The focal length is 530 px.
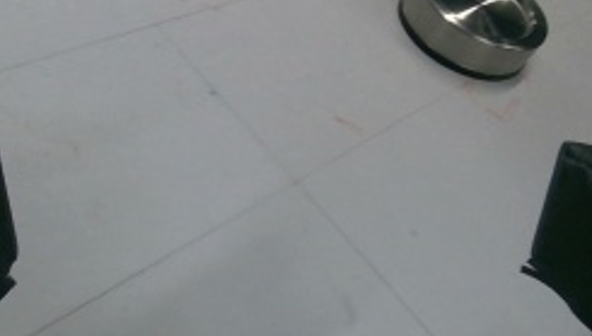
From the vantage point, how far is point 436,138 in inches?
9.33

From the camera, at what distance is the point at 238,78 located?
21.9cm

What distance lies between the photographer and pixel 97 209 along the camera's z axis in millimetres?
163

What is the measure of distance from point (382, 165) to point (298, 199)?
4.3 cm

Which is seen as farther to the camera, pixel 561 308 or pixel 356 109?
pixel 356 109

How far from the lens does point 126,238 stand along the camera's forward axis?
16.0 centimetres

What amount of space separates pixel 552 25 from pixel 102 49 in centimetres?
26.2

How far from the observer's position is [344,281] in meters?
0.178

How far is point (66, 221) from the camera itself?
15.7cm

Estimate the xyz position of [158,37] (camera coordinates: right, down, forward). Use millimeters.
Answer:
(-58, -54, 218)

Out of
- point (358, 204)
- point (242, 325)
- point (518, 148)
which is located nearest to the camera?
point (242, 325)

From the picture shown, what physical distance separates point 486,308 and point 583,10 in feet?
0.814

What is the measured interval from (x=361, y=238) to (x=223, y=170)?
0.055 meters

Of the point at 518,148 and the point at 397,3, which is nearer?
the point at 518,148

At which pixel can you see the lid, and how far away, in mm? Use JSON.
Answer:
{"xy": [472, 18], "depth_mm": 272}

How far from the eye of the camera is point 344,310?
0.562 ft

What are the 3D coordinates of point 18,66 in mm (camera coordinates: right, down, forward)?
(-102, -37, 185)

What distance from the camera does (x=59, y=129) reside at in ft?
0.576
